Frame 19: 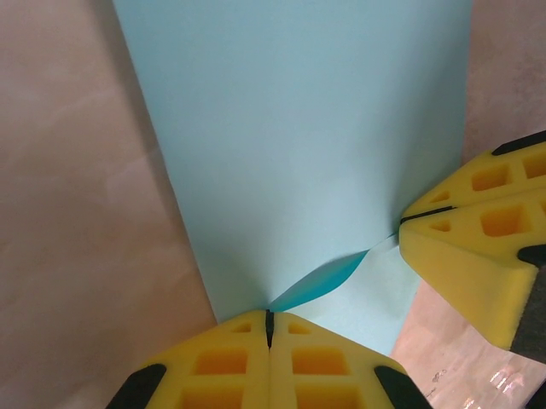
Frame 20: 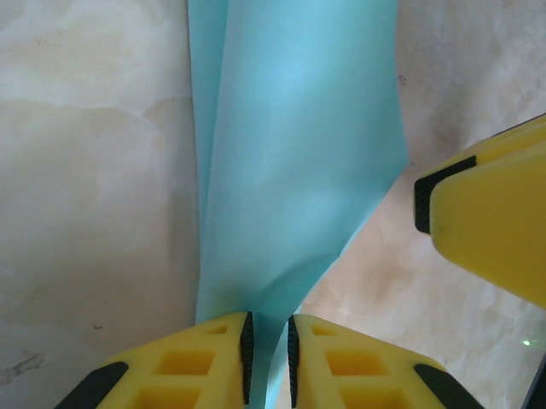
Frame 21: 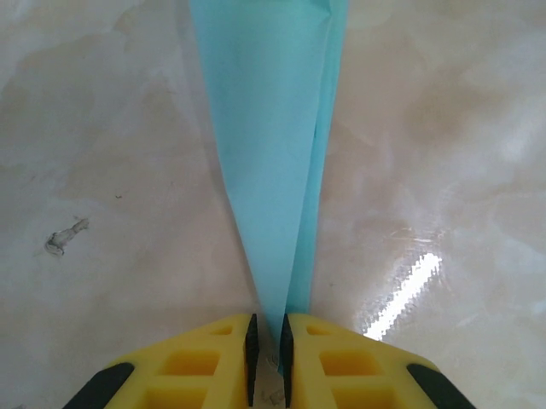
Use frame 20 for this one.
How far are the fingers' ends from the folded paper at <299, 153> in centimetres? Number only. 5.1
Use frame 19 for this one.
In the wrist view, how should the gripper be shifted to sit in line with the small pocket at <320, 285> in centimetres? right 1.5, up 0.6
